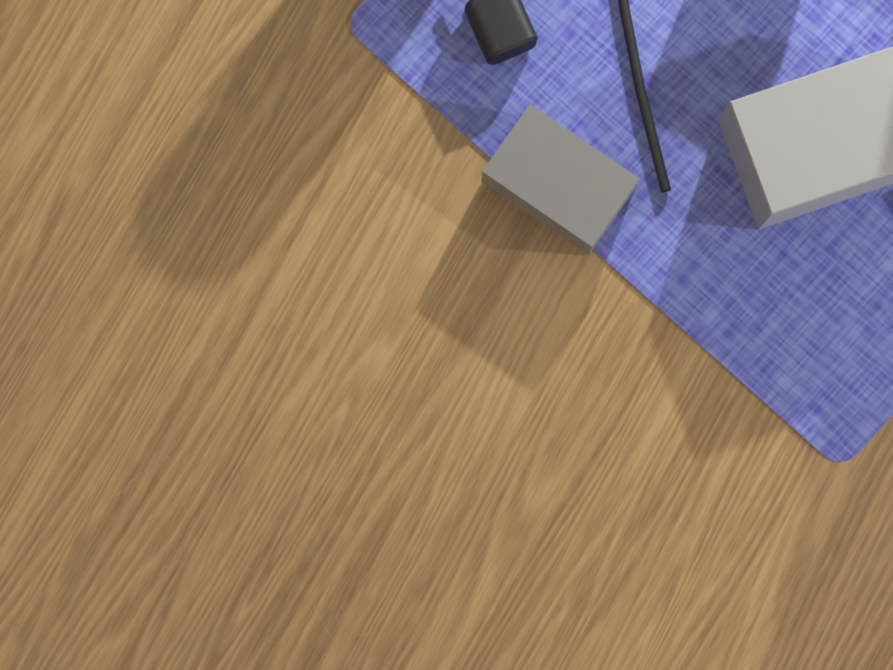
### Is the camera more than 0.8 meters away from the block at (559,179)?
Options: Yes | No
Yes

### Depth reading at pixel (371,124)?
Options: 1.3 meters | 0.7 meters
1.3 meters

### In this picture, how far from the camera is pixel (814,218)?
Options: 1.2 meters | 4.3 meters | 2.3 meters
1.2 meters

